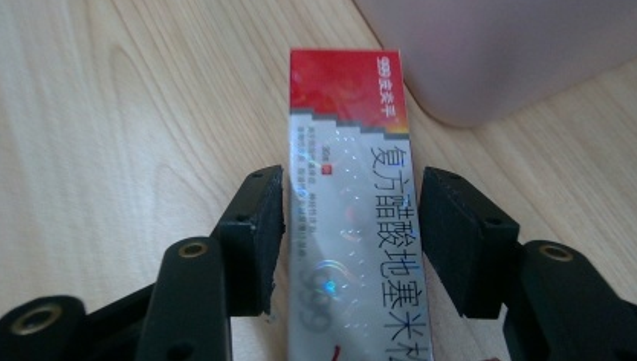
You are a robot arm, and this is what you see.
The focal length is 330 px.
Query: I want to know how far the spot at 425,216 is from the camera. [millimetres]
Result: approximately 94 mm
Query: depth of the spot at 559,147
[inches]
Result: approximately 5.4 in
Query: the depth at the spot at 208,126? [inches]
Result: approximately 5.3 in
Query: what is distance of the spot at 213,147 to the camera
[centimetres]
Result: approximately 13.1 cm
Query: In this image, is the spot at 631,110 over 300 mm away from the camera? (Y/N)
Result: N
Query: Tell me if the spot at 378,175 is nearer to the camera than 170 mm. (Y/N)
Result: Y
